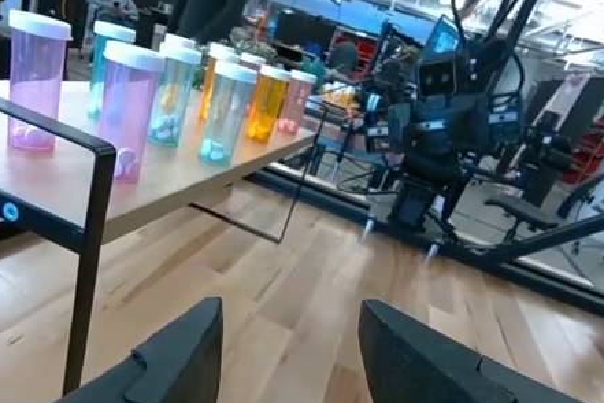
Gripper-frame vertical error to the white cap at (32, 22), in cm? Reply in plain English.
Shift 8.1 cm up.

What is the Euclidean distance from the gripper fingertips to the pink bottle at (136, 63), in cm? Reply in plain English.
approx 14.3 cm

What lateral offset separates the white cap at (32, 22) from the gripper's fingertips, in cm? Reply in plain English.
It comes to 11.1 cm left.

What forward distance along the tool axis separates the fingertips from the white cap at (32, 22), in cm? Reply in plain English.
12.0 cm.

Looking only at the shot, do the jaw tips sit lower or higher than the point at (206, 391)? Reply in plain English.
The jaw tips are higher in the shot.

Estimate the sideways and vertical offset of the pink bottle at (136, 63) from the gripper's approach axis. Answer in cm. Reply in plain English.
Shift 6.4 cm left and 6.3 cm up.

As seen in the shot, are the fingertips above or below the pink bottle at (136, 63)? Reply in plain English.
The fingertips appear below the pink bottle at (136, 63) in the shot.

